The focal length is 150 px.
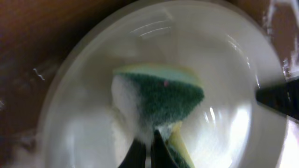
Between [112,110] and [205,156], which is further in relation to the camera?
[205,156]

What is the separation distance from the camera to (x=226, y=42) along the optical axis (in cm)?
12.4

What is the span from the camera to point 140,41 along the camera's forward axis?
103 millimetres

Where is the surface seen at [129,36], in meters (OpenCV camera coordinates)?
(-0.013, -0.032, 0.100)

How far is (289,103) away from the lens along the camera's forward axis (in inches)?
4.73

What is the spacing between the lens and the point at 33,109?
0.291 ft

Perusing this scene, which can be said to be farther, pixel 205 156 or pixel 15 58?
pixel 205 156

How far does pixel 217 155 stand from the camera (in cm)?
13.5

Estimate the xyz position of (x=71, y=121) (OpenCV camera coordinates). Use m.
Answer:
(-0.050, 0.024, 0.097)

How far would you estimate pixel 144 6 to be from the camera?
0.097 metres

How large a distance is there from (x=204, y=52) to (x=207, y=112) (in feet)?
0.162

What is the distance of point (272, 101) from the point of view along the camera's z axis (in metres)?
0.126

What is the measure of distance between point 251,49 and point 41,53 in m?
0.161

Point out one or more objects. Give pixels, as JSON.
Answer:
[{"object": "green-and-yellow sponge", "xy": [159, 95]}]

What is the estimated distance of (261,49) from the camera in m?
0.139

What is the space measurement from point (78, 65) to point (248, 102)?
0.146 meters

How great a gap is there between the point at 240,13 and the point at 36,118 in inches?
6.61

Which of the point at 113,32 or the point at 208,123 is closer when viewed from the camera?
the point at 113,32
